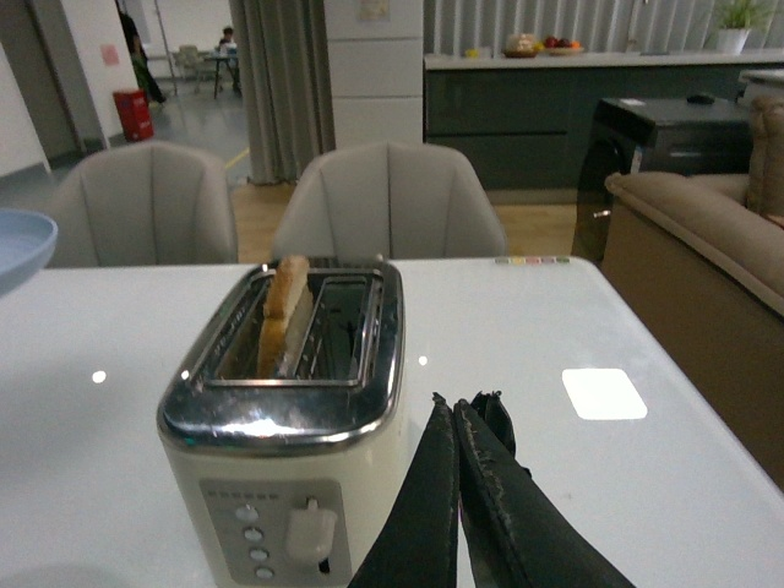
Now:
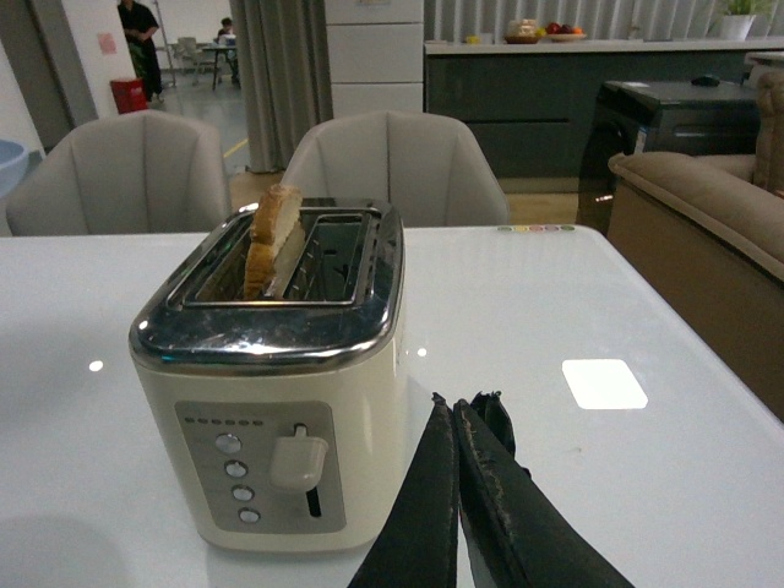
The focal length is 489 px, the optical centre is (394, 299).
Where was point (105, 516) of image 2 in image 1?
[127, 562]
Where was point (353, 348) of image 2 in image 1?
[360, 431]
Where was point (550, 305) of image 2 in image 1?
[544, 344]
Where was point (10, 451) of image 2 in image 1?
[35, 496]
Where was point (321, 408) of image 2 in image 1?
[331, 484]
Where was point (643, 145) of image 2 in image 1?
[639, 164]
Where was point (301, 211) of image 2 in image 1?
[309, 275]
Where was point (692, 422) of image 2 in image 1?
[677, 466]
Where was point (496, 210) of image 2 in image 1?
[494, 238]
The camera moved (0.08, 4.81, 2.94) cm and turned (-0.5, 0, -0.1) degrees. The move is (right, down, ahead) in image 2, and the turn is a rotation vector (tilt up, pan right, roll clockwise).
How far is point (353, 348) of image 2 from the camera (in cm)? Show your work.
In image 1: (360, 431)
Lens distortion: small
Without the rotation = (360, 431) rotated by (0.5, 0, 0.1) degrees = (360, 426)
Disparity in y = 426 - 348 = 78 px
Pixels from centre = 426 - 299 = 127 px
Depth = (focal length · move down - pixels from centre · move ahead) / disparity = (489 · 4.81 - 127 · 2.94) / 78 = (2352.09 - 373.38) / 78 = 1978.71 / 78 = 25.4 cm
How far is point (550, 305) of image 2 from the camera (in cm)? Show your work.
In image 1: (544, 344)
Lens distortion: small
Without the rotation = (544, 344) rotated by (0.5, 0, 0.1) degrees = (544, 340)
Disparity in y = 340 - 305 = 35 px
Pixels from centre = 340 - 299 = 41 px
Depth = (focal length · move down - pixels from centre · move ahead) / disparity = (489 · 4.81 - 41 · 2.94) / 35 = (2352.09 - 120.54) / 35 = 2231.55 / 35 = 63.8 cm
